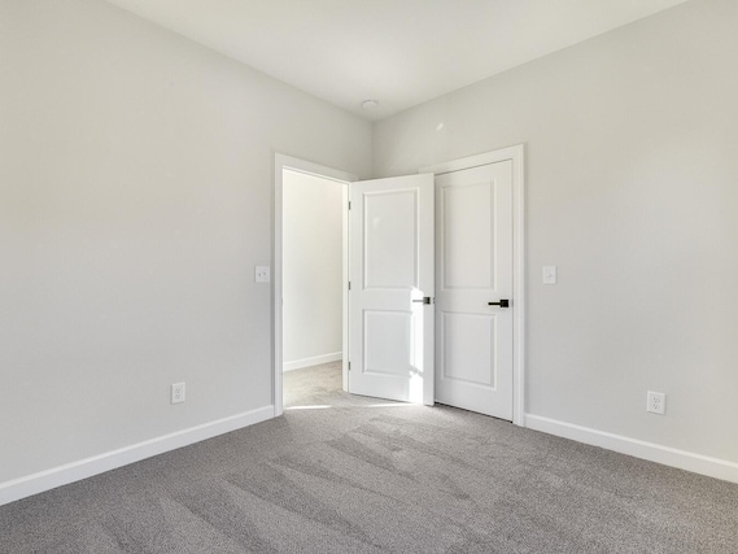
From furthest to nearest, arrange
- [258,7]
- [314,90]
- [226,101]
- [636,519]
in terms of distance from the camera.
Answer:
[314,90] → [226,101] → [258,7] → [636,519]

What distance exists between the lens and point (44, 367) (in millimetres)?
1918

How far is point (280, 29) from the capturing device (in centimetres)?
240

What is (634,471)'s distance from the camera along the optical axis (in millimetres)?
2230

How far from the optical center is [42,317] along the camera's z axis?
1909 millimetres

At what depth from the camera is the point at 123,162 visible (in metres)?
2.21

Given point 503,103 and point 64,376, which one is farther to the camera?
point 503,103

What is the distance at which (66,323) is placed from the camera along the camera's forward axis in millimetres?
1990

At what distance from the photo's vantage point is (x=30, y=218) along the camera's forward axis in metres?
1.87

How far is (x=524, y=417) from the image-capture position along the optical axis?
2885 mm

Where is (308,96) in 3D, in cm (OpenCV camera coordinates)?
(-52, -153, 327)

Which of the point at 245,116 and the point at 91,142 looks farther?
the point at 245,116

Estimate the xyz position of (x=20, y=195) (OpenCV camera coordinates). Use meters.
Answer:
(-1.73, -0.40, 1.84)

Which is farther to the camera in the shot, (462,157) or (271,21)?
(462,157)

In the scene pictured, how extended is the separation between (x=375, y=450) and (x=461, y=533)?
0.86m

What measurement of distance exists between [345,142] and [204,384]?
2426 mm

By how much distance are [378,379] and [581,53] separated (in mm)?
2913

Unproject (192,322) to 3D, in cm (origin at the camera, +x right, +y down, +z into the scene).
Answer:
(-118, 30, 252)

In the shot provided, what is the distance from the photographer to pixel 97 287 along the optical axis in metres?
2.10

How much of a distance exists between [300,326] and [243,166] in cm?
248

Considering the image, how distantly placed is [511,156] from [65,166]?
2863mm

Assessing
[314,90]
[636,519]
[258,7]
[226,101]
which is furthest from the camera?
[314,90]

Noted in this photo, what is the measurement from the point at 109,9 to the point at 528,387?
3.60 m
